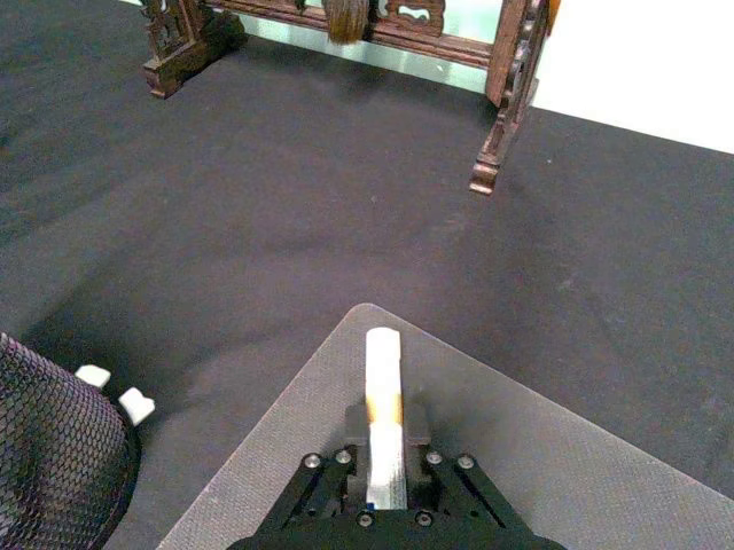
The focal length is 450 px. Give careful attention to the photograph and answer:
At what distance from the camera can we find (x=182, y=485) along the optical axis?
6.94 inches

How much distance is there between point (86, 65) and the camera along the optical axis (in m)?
0.371

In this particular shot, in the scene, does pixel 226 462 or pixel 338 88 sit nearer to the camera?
pixel 226 462

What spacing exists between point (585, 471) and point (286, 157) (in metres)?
0.237

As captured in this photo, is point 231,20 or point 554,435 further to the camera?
point 231,20

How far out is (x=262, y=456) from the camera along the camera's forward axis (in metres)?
0.180

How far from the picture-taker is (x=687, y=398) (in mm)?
188

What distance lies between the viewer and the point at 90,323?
22.2cm

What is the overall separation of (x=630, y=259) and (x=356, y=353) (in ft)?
0.492

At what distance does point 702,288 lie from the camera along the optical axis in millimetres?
219

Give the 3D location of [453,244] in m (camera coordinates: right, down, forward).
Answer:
(0.048, -0.017, 0.243)

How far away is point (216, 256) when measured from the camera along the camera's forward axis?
245mm

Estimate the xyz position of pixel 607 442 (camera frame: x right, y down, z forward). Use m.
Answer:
(0.096, 0.066, 0.177)

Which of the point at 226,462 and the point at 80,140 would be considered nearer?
the point at 226,462

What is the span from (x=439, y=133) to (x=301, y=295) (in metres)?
0.152

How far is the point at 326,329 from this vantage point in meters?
0.215

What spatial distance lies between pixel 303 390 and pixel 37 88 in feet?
1.121
